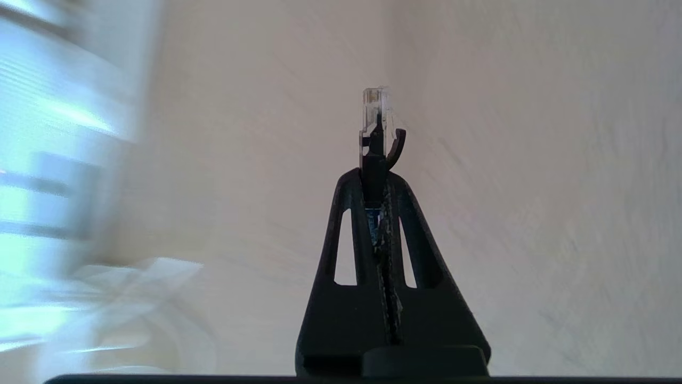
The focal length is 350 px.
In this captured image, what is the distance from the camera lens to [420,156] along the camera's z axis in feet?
0.673

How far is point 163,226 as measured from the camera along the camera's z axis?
0.866 feet

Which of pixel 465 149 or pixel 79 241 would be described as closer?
pixel 465 149

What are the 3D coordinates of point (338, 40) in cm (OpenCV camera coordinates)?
(-0.2, -9.2, 20.5)

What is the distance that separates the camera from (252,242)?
246 mm

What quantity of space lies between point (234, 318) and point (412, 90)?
0.206m

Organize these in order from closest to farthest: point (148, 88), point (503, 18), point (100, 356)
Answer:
point (503, 18), point (148, 88), point (100, 356)

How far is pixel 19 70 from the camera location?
0.252 metres

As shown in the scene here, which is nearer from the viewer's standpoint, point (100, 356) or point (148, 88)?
point (148, 88)

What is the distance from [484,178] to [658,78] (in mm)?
91

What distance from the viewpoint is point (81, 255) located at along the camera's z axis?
28.0 centimetres

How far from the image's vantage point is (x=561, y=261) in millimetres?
194

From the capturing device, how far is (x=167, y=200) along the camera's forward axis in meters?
0.259

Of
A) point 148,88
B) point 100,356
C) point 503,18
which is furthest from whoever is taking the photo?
point 100,356

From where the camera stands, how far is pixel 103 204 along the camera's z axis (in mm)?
267

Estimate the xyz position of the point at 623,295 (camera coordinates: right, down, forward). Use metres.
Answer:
(0.153, 0.055, 0.188)

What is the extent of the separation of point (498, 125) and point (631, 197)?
76mm

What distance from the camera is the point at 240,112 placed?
0.230 m

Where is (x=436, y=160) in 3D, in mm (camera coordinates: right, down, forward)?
(55, -21, 203)

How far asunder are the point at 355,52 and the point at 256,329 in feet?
0.675

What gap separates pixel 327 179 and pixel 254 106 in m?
0.068

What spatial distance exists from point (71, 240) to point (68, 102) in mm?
108

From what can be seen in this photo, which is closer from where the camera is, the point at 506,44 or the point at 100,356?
the point at 506,44
